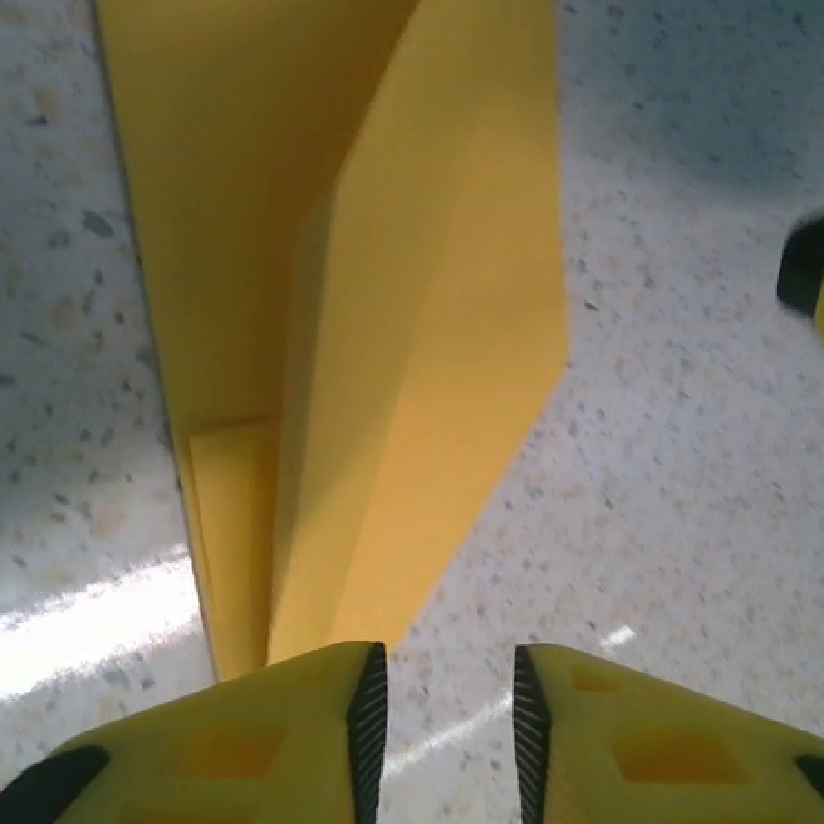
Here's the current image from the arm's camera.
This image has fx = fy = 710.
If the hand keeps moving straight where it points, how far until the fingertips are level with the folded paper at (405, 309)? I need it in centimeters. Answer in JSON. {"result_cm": 7.0}
